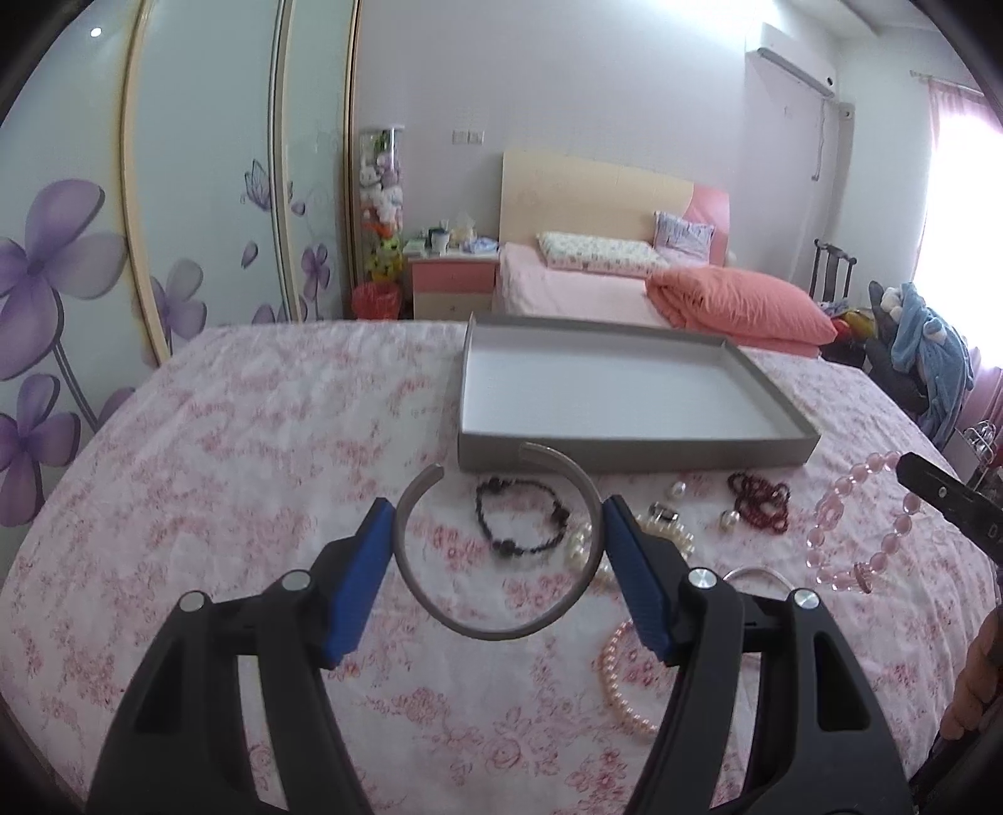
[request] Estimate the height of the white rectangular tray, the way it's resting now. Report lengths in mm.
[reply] 35mm
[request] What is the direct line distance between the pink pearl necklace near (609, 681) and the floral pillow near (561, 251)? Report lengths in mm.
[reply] 1852mm
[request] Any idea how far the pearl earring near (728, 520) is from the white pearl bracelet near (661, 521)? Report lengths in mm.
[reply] 55mm
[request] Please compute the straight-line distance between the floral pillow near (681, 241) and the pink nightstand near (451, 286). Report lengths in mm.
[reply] 1370mm
